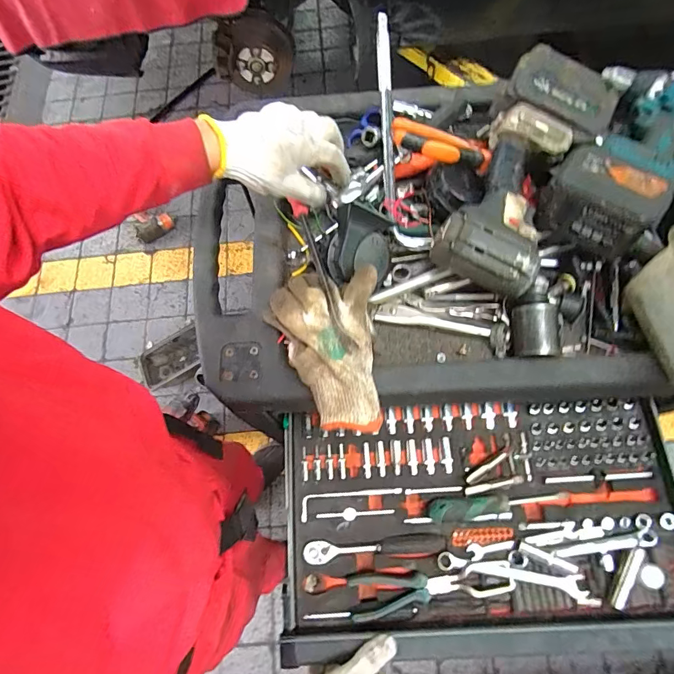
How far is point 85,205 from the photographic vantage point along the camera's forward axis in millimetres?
388

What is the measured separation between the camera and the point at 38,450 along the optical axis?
0.255 m

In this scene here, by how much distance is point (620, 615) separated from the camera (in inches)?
20.40

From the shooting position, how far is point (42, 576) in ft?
0.740

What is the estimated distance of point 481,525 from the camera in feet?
1.907

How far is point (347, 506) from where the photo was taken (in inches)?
23.65

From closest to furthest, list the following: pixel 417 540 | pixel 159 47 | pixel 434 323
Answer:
pixel 434 323, pixel 417 540, pixel 159 47

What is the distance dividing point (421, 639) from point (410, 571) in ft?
0.258

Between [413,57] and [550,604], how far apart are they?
1748mm

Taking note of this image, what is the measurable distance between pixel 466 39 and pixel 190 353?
145.3 cm

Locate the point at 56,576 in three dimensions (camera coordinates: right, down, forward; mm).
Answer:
(-160, 137, 234)

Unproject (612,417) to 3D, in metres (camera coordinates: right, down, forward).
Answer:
(0.403, 0.118, 0.611)

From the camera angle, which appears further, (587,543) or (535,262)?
(587,543)

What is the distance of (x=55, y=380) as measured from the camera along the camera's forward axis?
32.2cm

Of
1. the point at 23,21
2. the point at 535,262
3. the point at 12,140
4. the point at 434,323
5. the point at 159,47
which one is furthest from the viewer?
the point at 159,47

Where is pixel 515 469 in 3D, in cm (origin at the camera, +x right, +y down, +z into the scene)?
(25.8, 19.1, 60.0)

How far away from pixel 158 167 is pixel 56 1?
106.4 cm

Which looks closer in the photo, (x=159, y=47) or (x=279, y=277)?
(x=279, y=277)

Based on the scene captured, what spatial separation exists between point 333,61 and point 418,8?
841 mm

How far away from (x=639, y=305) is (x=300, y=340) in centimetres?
38.0

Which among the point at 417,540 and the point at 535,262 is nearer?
the point at 535,262

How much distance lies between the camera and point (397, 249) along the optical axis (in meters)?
0.546

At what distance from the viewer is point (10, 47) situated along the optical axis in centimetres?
112.8
